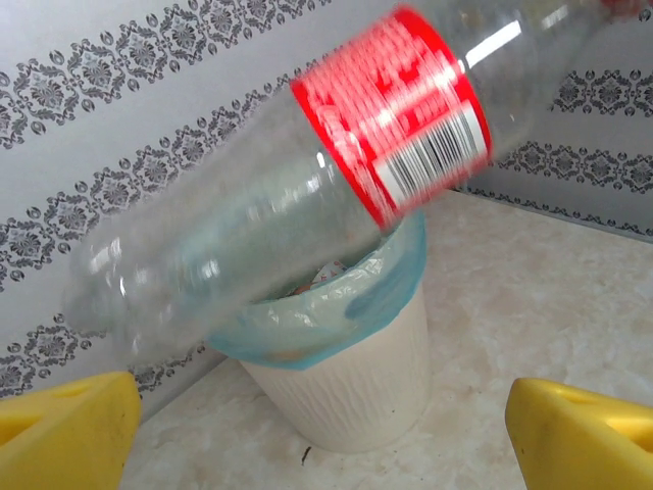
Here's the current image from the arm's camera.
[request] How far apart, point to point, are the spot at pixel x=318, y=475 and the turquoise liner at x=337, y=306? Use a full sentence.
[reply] The direct distance between the spot at pixel x=318, y=475 and the turquoise liner at x=337, y=306 works out to 0.297 meters.
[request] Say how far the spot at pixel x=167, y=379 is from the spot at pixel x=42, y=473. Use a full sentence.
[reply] The real-world distance between the spot at pixel x=167, y=379 and the spot at pixel x=42, y=473 is approximately 0.654 meters.
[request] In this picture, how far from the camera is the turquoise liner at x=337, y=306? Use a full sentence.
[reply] From the viewpoint of this photo, the turquoise liner at x=337, y=306 is 0.323 meters away.
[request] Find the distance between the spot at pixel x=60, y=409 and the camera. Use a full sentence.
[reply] The distance between the camera and the spot at pixel x=60, y=409 comes out to 0.071 meters.
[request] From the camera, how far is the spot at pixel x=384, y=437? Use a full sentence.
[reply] In camera coordinates, the spot at pixel x=384, y=437 has a depth of 0.490 meters.
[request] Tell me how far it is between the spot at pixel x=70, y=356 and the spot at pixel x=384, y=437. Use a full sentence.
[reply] A string stretched from the spot at pixel x=70, y=356 to the spot at pixel x=384, y=437 would measure 0.438 meters.
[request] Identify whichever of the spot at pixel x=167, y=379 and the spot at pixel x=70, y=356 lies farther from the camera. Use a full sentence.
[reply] As for the spot at pixel x=167, y=379 and the spot at pixel x=70, y=356, the farther away is the spot at pixel x=167, y=379.
